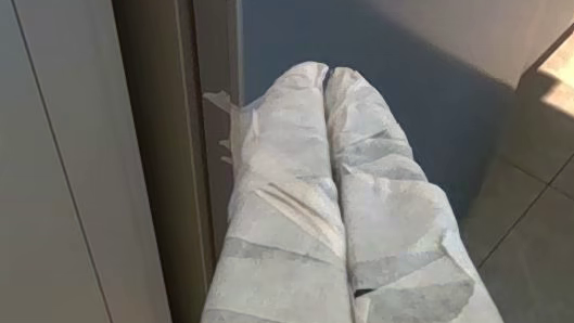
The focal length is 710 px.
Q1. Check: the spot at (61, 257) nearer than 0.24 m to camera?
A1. No.

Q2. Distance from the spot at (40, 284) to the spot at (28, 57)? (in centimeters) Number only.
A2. 21.0

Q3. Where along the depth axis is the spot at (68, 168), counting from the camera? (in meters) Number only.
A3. 0.508

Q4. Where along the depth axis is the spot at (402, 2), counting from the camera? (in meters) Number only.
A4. 0.606

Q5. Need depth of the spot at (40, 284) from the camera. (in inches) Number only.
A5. 21.8

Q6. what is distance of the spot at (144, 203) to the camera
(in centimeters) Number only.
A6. 61.6

